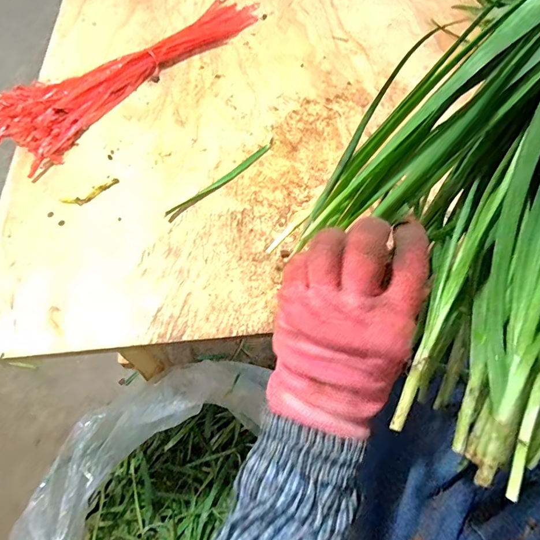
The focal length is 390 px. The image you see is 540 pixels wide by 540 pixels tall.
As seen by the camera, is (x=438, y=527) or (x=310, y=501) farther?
(x=438, y=527)

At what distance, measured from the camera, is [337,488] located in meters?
0.215

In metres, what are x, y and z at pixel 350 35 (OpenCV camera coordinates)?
(0.108, -0.316, 0.523)

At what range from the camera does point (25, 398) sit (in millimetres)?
803

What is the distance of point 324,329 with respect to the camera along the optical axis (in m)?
0.209

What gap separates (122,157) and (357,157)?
261 millimetres

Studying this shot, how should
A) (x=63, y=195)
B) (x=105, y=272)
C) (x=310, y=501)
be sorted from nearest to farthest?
(x=310, y=501), (x=105, y=272), (x=63, y=195)

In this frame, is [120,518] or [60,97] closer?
[60,97]

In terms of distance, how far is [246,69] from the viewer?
19.24 inches

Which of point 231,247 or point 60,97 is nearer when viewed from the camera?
point 231,247

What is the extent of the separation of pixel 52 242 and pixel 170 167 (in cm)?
13.5

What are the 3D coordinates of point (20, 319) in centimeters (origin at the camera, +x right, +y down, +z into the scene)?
(-20.9, 4.1, 32.7)

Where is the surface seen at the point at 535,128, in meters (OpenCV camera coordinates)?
(0.141, -0.075, 0.204)

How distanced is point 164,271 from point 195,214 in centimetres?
6.6

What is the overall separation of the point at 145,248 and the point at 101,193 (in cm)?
8.4

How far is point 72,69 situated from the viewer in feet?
1.634

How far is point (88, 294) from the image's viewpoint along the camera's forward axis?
342 millimetres

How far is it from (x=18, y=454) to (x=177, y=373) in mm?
474

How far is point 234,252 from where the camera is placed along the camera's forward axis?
356 mm

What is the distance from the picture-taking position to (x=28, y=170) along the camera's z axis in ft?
1.313

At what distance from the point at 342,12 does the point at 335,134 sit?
246mm

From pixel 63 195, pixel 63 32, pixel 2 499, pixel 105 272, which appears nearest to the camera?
pixel 105 272

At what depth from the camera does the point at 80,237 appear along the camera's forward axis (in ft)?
1.209
